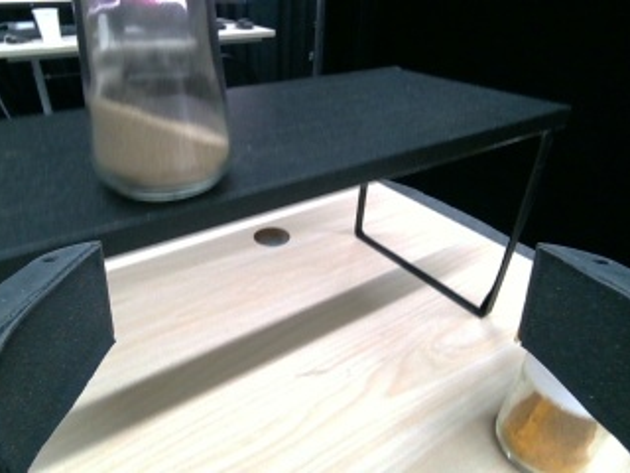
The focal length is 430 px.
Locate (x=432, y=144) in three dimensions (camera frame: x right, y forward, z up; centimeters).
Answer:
(7.3, 27.8, 5.8)

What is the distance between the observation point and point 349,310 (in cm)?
42.8

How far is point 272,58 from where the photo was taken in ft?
8.025

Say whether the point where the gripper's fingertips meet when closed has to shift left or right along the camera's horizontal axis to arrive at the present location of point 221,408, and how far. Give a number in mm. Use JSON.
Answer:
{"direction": "left", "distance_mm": 71}

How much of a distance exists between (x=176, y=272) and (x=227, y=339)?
0.400 ft

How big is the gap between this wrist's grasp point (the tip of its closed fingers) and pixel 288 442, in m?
0.234

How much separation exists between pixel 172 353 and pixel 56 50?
164.9 cm

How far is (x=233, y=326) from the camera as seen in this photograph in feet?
1.302

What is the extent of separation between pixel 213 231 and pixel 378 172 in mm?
333

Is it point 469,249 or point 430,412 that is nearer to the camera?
point 430,412

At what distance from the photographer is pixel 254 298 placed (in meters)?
0.434

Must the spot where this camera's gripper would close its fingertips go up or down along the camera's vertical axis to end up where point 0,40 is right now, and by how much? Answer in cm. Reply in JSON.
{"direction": "up", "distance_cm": 78.0}

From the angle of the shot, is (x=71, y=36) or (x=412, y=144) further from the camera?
(x=71, y=36)

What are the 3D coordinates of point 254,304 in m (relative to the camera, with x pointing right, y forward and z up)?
(-0.061, 0.426, -0.068)

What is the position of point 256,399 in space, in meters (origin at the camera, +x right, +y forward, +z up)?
(-0.046, 0.330, -0.127)

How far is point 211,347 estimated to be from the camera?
14.67 inches

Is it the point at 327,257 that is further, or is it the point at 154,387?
the point at 327,257

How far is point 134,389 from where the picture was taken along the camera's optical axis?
329 millimetres

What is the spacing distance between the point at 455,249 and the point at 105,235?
0.443 m

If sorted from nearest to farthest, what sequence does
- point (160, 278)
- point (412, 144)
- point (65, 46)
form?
point (412, 144) < point (160, 278) < point (65, 46)

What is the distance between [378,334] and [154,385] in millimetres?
202

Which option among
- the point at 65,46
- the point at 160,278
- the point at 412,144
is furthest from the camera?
the point at 65,46

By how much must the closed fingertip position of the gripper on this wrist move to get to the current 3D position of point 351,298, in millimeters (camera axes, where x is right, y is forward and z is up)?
(37, 330, -56)

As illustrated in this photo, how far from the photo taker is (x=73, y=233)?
0.572 ft

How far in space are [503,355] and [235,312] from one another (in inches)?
9.68

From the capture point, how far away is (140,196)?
198 millimetres

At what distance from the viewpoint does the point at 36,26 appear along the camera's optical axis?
5.572 feet
